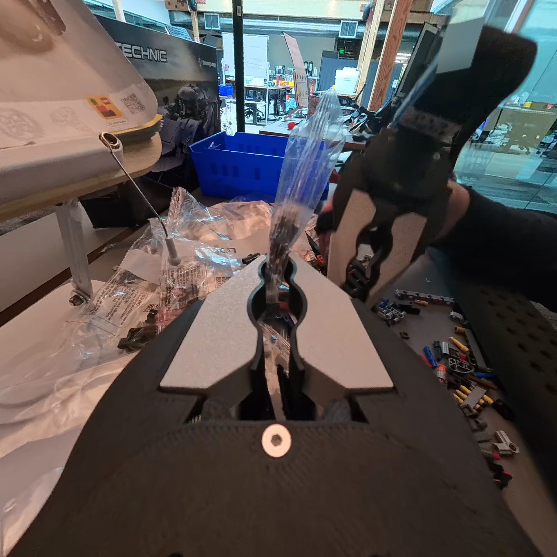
> Is the distance from the camera to the spot at pixel (50,118) greater than the distance to the blue bin located at (241,168)? (yes/no)
no
> Need the farther of the spot at pixel (281,191) and the instruction booklet located at (60,90) from the camera. Tell me briefly.
I'd go with the instruction booklet located at (60,90).
> Now determine: the spot at pixel (317,3) or the spot at pixel (184,281), which is farther from the camera? Tell me briefly.
My answer is the spot at pixel (317,3).
> How far is the spot at pixel (66,265) from me, looking through this camera in cm? Tell me briefly.
It's roughly 32 cm from the lens.
> Could you figure out which of the spot at pixel (71,128) and the spot at pixel (391,32) is farther away? Tell me briefly.
Probably the spot at pixel (391,32).
> Say how far the instruction booklet located at (60,90) is from the blue bin located at (241,168). (Unit: cm) Tell me briefly.
Around 35 cm, point to point.
